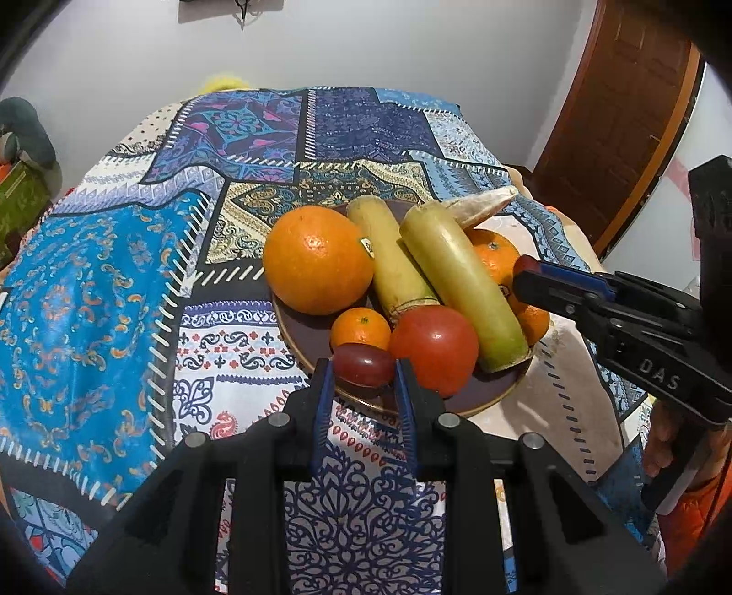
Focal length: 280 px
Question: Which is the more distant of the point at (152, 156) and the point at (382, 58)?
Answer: The point at (382, 58) is the more distant one.

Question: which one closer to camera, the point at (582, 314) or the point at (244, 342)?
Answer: The closer one is the point at (582, 314).

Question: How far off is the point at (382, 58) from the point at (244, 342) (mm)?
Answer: About 1349 mm, straight-line.

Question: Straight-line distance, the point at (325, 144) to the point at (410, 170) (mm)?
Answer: Roughly 121 mm.

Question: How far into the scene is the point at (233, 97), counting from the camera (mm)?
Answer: The point at (233, 97) sits about 353 mm away.

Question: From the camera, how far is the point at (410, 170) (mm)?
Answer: Depth: 328 mm.

